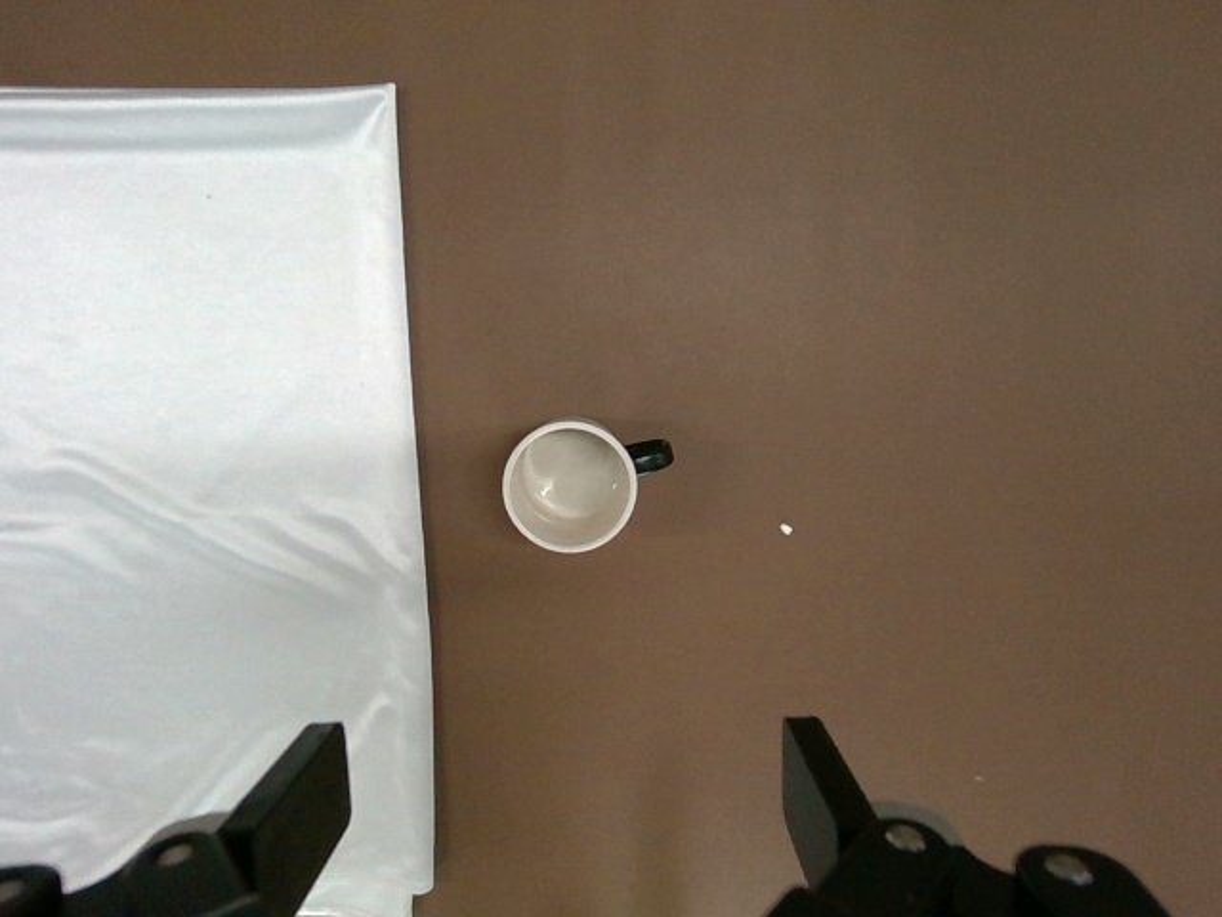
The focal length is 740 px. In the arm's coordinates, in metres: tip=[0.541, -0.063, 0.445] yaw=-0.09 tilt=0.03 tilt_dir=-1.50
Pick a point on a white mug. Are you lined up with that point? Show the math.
White mug: at (569, 488)
Going straight down, the gripper lands at: (594, 459)
Gap right in the image ≈ -0.020 m
Gap up in the image ≈ -0.023 m
Image right, in the arm's axes = (cos(yaw), sin(yaw)) = (cos(-0.09), sin(-0.09)) = (0.996, -0.090)
Image up, in the arm's axes = (-sin(yaw), cos(yaw)) = (0.090, 0.996)
Move = gap right · image right + gap up · image up = -0.020 · (0.996, -0.090) + (-0.023) · (0.090, 0.996) = (-0.022, -0.021) m
New position = tip + move = (0.541, -0.063) + (-0.022, -0.021) = (0.519, -0.084) m
Distance to move = √((-0.022)² + (-0.021)²) = 0.030 m
Lined up (within 0.02 m)? 0.030 ≥ 0.02, so no
